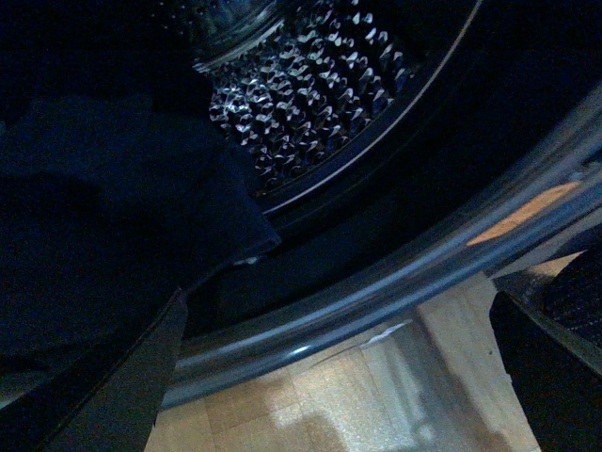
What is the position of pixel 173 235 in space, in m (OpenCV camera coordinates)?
(-0.077, 0.003, 0.228)

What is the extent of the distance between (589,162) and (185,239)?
213 millimetres

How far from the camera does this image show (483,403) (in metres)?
0.582

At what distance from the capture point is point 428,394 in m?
0.571

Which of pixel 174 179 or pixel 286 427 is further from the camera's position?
pixel 286 427

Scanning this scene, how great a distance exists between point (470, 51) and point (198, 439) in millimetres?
532

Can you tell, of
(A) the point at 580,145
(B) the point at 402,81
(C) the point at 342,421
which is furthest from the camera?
(C) the point at 342,421

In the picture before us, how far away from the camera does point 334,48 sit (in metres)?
0.471

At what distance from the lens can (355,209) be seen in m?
0.274

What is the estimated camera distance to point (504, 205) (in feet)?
0.658

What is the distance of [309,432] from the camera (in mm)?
521

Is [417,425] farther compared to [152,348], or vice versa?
[417,425]

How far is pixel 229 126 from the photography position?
1.627 ft

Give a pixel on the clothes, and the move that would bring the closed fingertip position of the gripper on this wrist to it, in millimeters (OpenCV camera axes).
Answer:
(113, 216), offset (-126, -28, 128)

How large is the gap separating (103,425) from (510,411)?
0.684 m

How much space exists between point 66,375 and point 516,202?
0.210 metres

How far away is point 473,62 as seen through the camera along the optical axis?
21.2 cm

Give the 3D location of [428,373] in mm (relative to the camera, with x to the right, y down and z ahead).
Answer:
(201, 222, 586)
